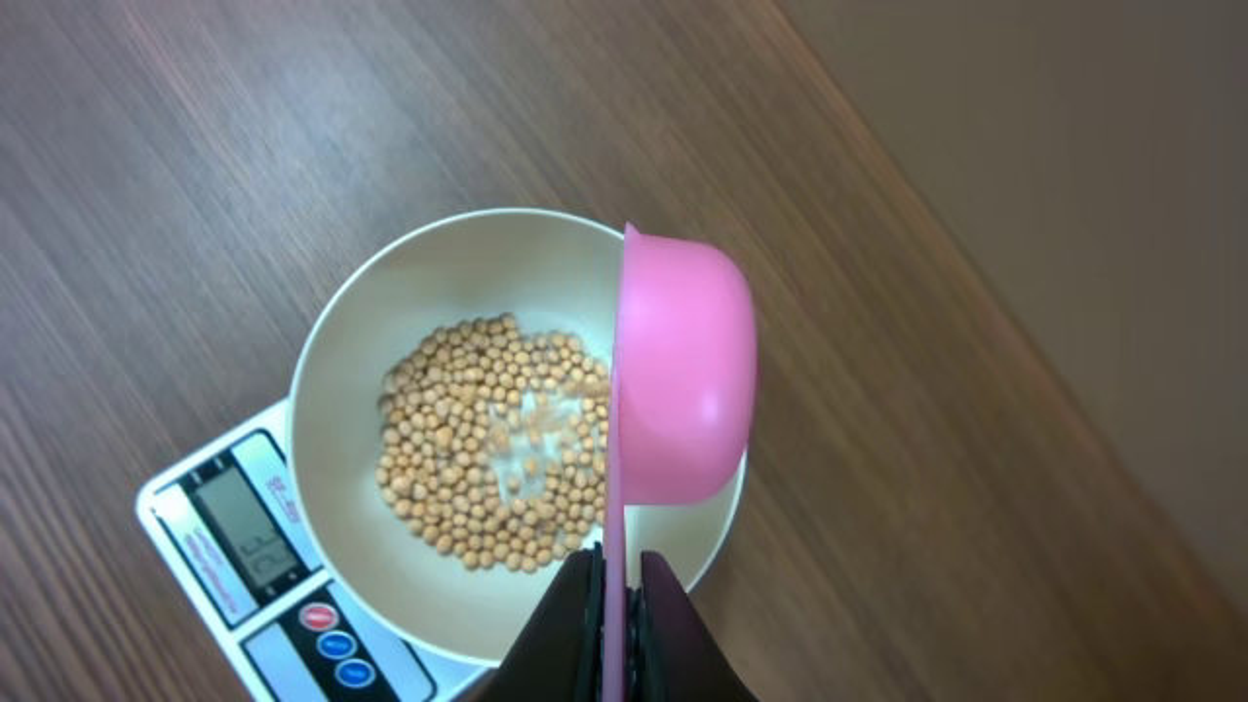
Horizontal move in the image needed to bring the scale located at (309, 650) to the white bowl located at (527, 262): right.
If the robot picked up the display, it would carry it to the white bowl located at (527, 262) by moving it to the right in the frame.
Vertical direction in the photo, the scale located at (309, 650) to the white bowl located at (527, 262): up.
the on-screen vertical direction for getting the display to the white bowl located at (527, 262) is up
